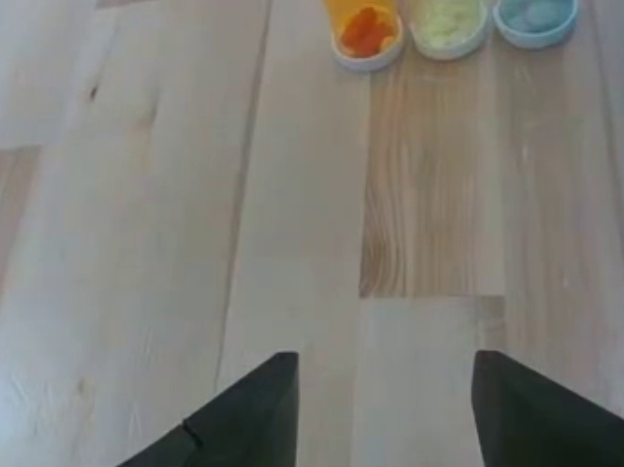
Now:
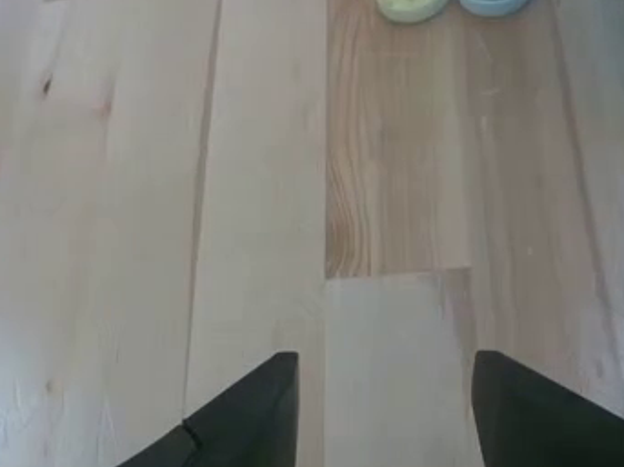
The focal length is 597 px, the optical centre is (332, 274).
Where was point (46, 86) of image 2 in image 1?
[93, 91]
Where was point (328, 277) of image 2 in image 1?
[362, 296]
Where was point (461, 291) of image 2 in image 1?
[494, 319]
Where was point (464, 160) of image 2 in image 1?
[504, 189]
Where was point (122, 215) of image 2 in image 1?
[162, 222]
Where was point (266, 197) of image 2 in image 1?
[304, 213]
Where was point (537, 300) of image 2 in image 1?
[571, 333]
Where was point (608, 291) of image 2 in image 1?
out of view
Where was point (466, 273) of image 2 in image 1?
[500, 301]
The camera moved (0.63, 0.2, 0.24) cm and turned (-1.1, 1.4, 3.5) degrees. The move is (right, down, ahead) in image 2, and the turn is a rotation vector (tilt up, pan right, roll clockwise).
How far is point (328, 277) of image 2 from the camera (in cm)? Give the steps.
Match in image 1: (362, 296)
Lens distortion: small
Corrected for the turn = (362, 296) rotated by (1.1, -1.4, -3.5) degrees = (348, 283)
Disparity in x = 348 - 328 = 20 px
Pixels from centre = 348 - 332 = 16 px
Depth = (focal length * move right - pixels from centre * move ahead) / disparity = (597 * 0.63 - 16 * 0.24) / 20 = (376.11 - 3.84) / 20 = 372.27 / 20 = 18.6 cm
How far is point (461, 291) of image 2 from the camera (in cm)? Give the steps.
Match in image 1: (494, 319)
Lens distortion: small
Corrected for the turn = (494, 319) rotated by (1.1, -1.4, -3.5) degrees = (480, 298)
Disparity in x = 480 - 461 = 19 px
Pixels from centre = 480 - 332 = 148 px
Depth = (focal length * move right - pixels from centre * move ahead) / disparity = (597 * 0.63 - 148 * 0.24) / 19 = (376.11 - 35.52) / 19 = 340.59 / 19 = 17.9 cm
